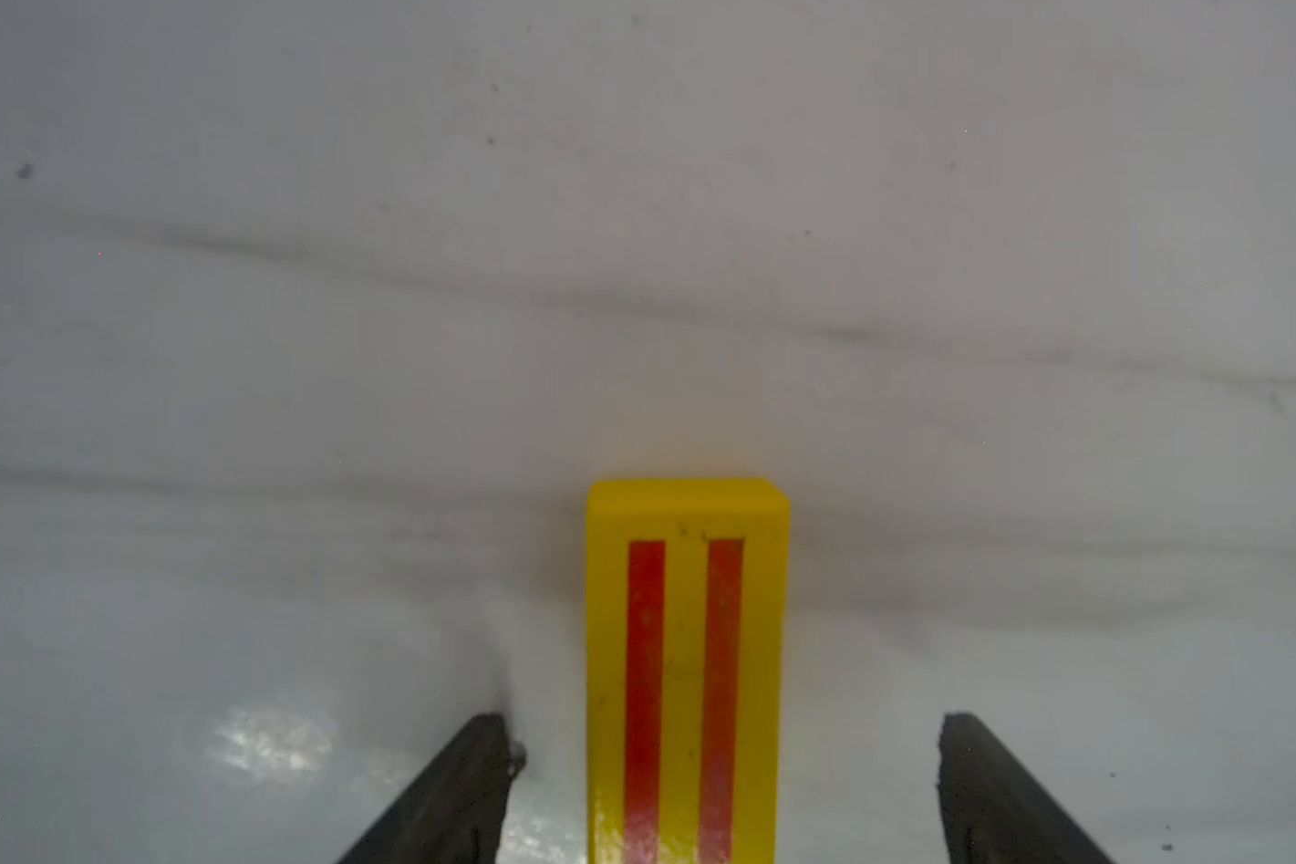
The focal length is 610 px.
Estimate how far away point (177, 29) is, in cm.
7.9
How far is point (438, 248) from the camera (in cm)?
8.7
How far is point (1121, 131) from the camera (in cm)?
10.2
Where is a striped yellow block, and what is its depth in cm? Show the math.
Location: (688, 543)
Opposite edges: (587, 694), (779, 694)
Size in the image = 779 - 587 = 192 px
True size ≈ 2.7 cm
Distance from the camera = focal length * true size / size in the image = 610 * 2.7 / 192 = 8.6 cm
